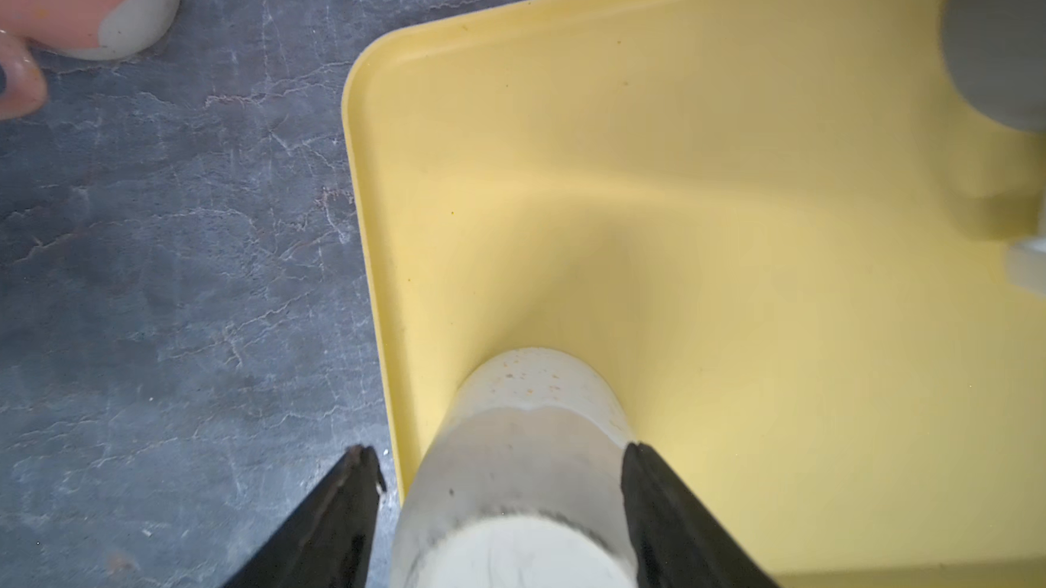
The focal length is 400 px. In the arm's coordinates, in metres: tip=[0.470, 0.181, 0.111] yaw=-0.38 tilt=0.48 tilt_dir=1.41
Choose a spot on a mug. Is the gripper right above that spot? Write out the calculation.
Mug: pixel (523, 470)
Going straight down, the gripper lands at: (507, 406)
Offset right in the picture ≈ 0.006 m
Offset up in the picture ≈ -0.009 m
Picture right, in the arm's axes = (cos(yaw), sin(yaw)) = (cos(-0.38), sin(-0.38)) = (0.929, -0.371)
Picture up, in the arm's axes = (-sin(yaw), cos(yaw)) = (0.371, 0.929)
Move = offset right × picture right + offset up × picture up = 0.006 × (0.929, -0.371) + (-0.009) × (0.371, 0.929) = (0.002, -0.011) m
Goal = tip + move = (0.470, 0.181) + (0.002, -0.011) = (0.472, 0.170) m
Distance to move = √(0.002² + (-0.011)²) = 0.011 m
Lined up (within 0.02 m)? 0.011 < 0.02, so yes
